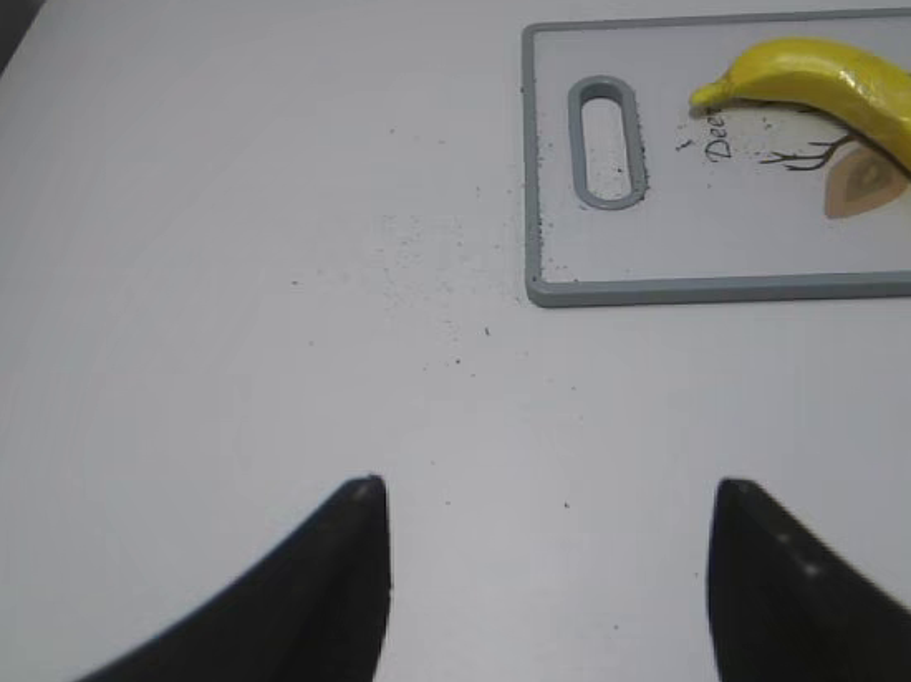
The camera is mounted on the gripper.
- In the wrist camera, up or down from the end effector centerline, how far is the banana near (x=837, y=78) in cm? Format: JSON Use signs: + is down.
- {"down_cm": -4.1}
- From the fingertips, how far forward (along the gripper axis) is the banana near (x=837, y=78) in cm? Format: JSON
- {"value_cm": 36.7}
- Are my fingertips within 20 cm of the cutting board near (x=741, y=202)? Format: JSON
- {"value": false}
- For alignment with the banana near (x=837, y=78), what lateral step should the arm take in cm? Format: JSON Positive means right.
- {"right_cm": 16.2}
